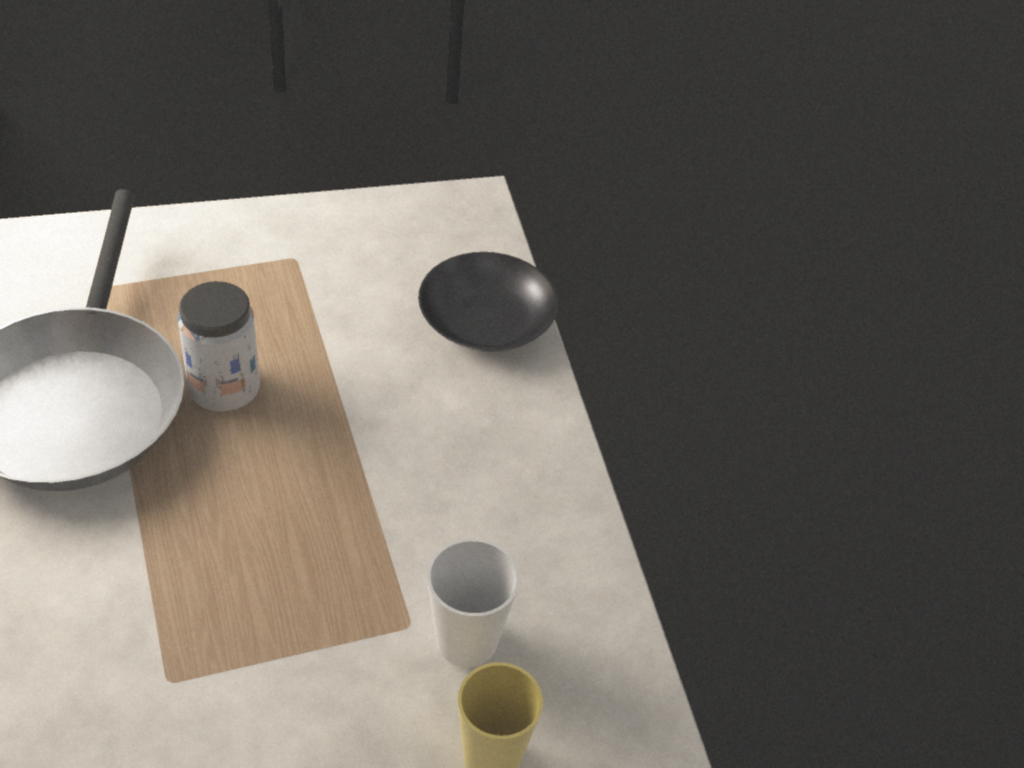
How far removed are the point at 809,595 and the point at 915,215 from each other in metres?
1.04

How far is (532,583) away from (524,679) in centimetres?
18.9

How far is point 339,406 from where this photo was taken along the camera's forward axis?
145.7cm

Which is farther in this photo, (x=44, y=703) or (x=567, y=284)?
(x=567, y=284)

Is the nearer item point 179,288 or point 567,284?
point 179,288

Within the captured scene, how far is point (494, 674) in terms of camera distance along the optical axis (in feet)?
3.77

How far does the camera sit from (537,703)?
44.42 inches

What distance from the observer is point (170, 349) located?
1.43 m

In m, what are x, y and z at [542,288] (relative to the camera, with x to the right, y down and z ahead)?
(0.035, -0.111, 1.570)

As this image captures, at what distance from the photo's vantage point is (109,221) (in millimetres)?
1529

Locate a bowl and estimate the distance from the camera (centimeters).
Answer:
(488, 301), 157.8 centimeters

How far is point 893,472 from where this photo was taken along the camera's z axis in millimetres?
2372

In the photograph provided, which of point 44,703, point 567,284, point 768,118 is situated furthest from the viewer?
point 768,118

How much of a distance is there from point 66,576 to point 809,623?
1257mm

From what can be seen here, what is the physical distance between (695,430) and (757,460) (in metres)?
0.12

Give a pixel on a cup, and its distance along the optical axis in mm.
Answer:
(498,712), 1186 mm

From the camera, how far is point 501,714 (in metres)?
1.19

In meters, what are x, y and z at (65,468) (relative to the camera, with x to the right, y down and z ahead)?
(-0.451, 0.085, 1.367)

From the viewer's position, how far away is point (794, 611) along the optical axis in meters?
2.16
